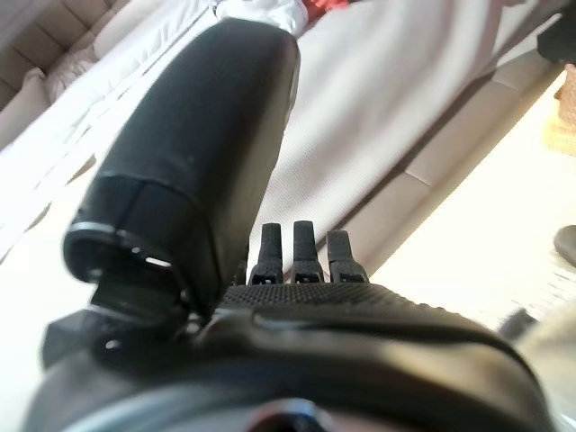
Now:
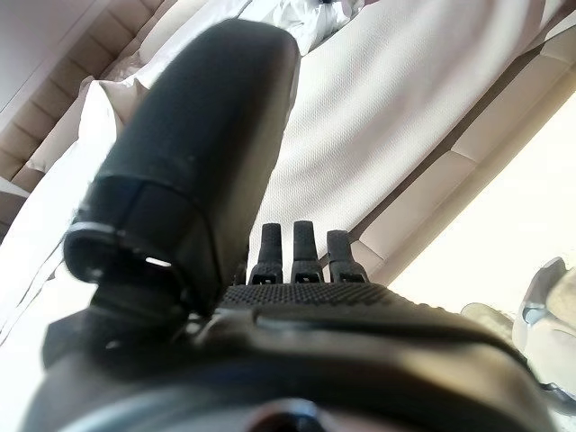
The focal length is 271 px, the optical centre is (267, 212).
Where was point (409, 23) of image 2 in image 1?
[367, 42]
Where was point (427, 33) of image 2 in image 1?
[384, 54]
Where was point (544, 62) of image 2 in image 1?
[495, 88]
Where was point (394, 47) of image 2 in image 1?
[351, 65]
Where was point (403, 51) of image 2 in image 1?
[360, 70]
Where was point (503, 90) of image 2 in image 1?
[456, 114]
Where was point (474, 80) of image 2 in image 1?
[429, 103]
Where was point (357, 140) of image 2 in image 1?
[313, 160]
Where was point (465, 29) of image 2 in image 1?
[421, 51]
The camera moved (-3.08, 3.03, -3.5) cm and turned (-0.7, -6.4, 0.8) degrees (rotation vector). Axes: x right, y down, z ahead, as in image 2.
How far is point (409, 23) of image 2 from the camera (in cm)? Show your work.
Same point in image 1: (367, 42)
Lens distortion: small
Corrected for the turn = (367, 42) rotated by (0.7, 6.4, -0.8) degrees = (401, 27)
Parallax in x = 401 - 409 = -8 px, too small to triangulate
Estimated depth: about 45.9 cm
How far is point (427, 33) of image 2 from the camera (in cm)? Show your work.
Same point in image 1: (384, 54)
Lens distortion: small
Corrected for the turn = (384, 54) rotated by (0.7, 6.4, -0.8) degrees = (421, 38)
Parallax in x = 421 - 427 = -6 px, too small to triangulate
Estimated depth: about 45.6 cm
